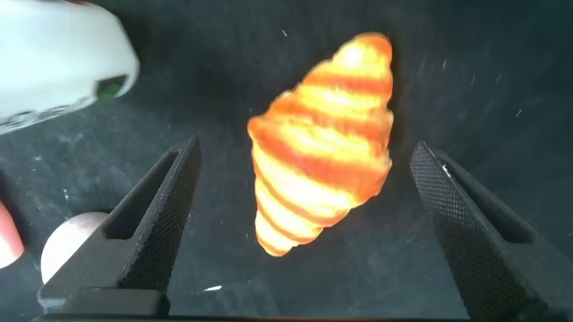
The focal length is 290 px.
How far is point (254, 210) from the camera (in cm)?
21.9
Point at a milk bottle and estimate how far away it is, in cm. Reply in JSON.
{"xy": [53, 66], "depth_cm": 12.8}
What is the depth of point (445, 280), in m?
0.219
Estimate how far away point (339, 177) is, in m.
0.149
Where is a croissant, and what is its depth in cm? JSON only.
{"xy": [326, 139], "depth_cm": 14.4}
